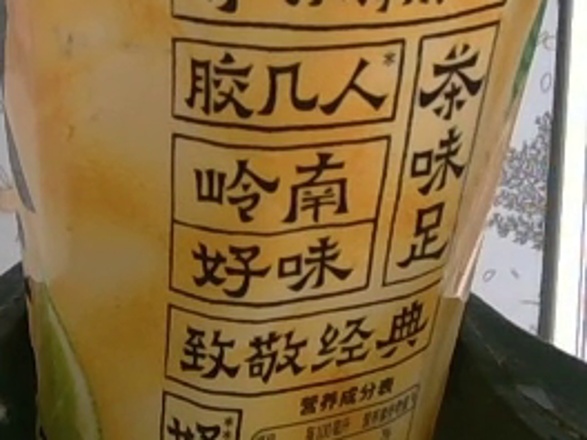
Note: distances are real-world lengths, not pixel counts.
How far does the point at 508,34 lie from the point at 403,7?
14 millimetres

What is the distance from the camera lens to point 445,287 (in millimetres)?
92

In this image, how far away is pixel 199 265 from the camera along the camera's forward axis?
3.07 inches

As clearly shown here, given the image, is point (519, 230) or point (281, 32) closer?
point (281, 32)

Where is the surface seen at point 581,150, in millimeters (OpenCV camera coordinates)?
(112, -28, 348)

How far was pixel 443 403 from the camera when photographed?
0.372 ft

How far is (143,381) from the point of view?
0.086 metres

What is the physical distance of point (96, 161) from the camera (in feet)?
0.251

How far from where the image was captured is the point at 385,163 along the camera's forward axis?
0.076m

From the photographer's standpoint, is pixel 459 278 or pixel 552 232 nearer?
pixel 459 278

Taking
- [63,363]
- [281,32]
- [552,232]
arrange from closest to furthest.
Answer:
1. [281,32]
2. [63,363]
3. [552,232]

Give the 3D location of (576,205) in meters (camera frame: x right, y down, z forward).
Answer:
(0.109, -0.006, 0.346)

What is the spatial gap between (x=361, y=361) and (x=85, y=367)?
2.8 cm

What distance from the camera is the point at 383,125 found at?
0.242 ft

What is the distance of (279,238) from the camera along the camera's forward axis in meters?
0.077

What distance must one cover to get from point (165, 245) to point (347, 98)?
2.1 centimetres

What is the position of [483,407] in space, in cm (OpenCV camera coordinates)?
(2.1, 2.0, 9.9)

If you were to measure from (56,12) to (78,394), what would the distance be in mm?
42

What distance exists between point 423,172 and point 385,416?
30 millimetres

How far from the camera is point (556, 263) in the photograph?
343 millimetres

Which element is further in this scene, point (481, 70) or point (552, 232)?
point (552, 232)

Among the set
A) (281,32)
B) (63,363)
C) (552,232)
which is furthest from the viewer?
(552,232)

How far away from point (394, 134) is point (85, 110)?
27 mm
